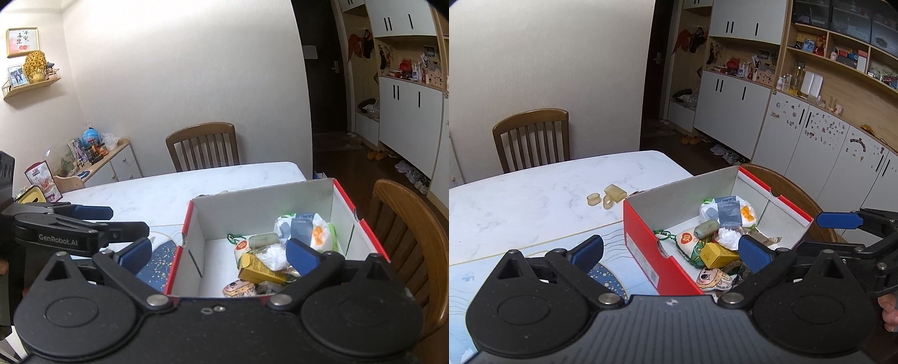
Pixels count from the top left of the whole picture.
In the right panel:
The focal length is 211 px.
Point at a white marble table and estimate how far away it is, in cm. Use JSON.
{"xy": [519, 202], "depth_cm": 41.4}
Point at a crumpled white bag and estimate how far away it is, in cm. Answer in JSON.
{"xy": [728, 238], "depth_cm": 34.0}
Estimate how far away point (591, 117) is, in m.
1.207
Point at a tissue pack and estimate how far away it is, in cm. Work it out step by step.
Location: (730, 213)
Edge pixels: (699, 212), (754, 211)
Apparent span = sqrt((754 - 699)**2 + (212 - 211)**2) = 55 px
Actual span ~ 11.1 cm
Distance = focal length * actual span / apparent span = 211 * 11.1 / 55 = 42.6 cm
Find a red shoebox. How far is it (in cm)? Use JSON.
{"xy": [640, 238], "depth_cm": 29.9}
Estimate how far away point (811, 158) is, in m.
1.548
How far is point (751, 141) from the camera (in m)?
2.060
